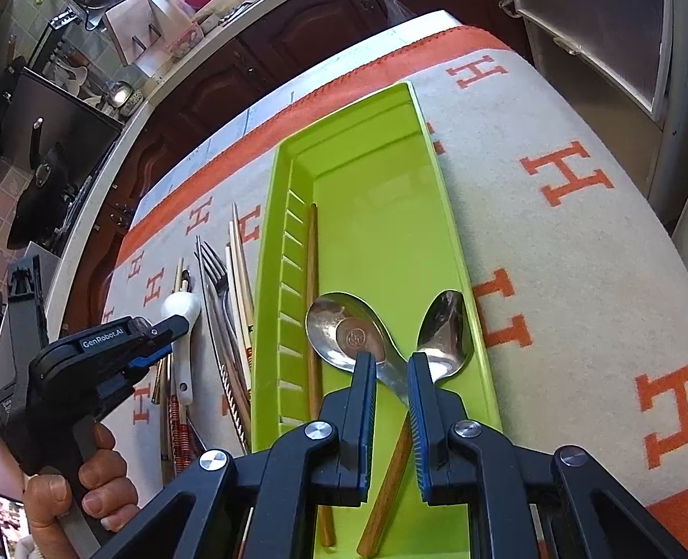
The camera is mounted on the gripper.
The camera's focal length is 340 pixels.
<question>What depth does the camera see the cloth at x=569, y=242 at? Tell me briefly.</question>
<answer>Roughly 154 mm from the viewpoint.</answer>
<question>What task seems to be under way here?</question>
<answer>Sorting utensils into a tray</answer>
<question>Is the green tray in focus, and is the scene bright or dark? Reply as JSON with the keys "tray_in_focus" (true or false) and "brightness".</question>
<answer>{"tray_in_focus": true, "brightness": "bright"}</answer>
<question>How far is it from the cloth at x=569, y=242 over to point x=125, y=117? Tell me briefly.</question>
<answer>Just about 1301 mm.</answer>
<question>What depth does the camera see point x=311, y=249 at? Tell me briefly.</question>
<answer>About 245 mm.</answer>
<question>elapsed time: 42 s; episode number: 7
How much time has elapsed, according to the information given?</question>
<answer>The elapsed time is 42 s.</answer>
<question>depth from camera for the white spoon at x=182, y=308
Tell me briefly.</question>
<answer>About 292 mm from the camera.</answer>
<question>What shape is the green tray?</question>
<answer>The green tray is a long rectangle with raised sides.</answer>
